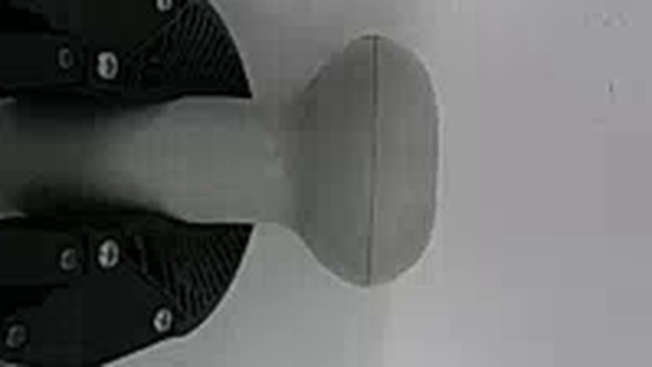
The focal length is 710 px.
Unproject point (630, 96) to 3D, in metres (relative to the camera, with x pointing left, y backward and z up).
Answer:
(-0.148, -0.326, 0.042)

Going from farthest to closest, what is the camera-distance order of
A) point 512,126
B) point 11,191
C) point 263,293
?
point 512,126 → point 263,293 → point 11,191

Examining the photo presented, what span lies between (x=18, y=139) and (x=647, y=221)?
0.27 m

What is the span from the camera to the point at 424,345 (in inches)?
10.70

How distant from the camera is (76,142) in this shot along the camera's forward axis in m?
0.21

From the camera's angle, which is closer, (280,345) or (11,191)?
(11,191)

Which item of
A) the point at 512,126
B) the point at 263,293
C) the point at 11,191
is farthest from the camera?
the point at 512,126

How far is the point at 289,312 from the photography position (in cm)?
24.6

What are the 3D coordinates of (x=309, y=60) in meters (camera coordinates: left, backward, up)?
(0.005, -0.245, 0.042)

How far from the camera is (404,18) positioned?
26.2cm

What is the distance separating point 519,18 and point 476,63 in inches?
1.26

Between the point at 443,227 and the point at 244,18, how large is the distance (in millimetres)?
108

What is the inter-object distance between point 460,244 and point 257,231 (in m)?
0.08

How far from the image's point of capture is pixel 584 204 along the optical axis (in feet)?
1.03

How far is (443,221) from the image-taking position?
0.28 meters

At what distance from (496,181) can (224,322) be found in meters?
0.12

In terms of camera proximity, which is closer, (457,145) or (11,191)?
(11,191)

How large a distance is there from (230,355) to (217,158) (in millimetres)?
63

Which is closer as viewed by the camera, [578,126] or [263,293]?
[263,293]

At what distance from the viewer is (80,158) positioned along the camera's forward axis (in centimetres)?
21.3

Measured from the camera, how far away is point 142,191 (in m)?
0.22

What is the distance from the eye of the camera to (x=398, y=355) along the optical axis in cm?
26.7

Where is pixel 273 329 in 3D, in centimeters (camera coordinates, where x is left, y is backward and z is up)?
(1.6, -24.4, -4.8)
